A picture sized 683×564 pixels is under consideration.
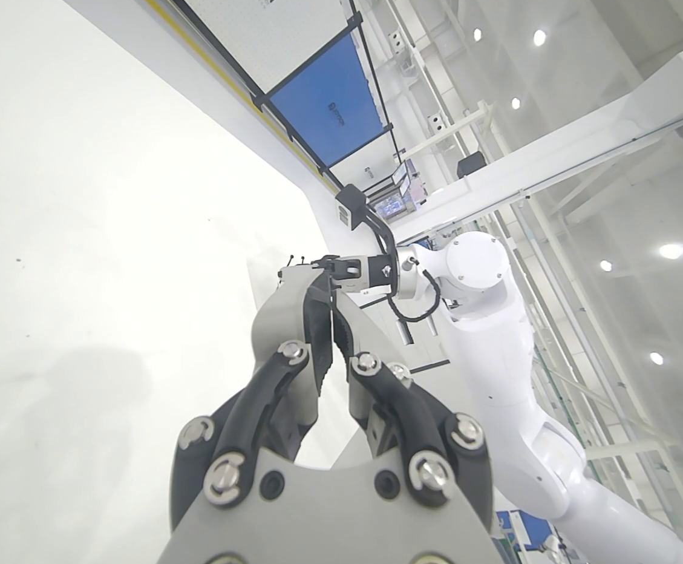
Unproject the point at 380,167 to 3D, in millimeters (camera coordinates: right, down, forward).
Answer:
(428, -1310, 3106)

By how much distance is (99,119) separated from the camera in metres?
0.233

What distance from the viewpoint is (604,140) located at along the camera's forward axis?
106.11 inches

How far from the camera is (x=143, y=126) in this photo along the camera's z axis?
282 mm

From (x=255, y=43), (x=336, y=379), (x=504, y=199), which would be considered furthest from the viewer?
(x=504, y=199)

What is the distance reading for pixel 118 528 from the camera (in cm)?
15.8

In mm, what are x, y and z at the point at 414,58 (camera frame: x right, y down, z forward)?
(1029, -3248, 3941)

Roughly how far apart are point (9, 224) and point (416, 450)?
0.829 feet

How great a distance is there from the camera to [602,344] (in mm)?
4062

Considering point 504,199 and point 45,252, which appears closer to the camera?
point 45,252

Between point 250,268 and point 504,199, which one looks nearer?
point 250,268

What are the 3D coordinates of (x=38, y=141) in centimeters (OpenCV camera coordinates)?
(-22.5, -10.4, 18.2)

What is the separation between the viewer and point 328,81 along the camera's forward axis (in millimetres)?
1837

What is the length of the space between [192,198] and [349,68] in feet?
6.616

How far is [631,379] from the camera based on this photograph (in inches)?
155.54

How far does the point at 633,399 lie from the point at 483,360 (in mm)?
5337

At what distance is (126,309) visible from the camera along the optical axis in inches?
8.03

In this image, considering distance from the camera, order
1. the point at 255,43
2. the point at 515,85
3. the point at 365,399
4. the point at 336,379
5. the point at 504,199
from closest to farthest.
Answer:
the point at 365,399 → the point at 336,379 → the point at 255,43 → the point at 504,199 → the point at 515,85

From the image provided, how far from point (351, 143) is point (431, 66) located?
2.976 metres

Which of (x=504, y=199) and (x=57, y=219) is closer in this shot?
(x=57, y=219)

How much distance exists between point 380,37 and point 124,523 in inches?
209.18

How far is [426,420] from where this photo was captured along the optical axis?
0.071 metres

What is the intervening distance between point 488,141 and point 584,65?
124.4 centimetres
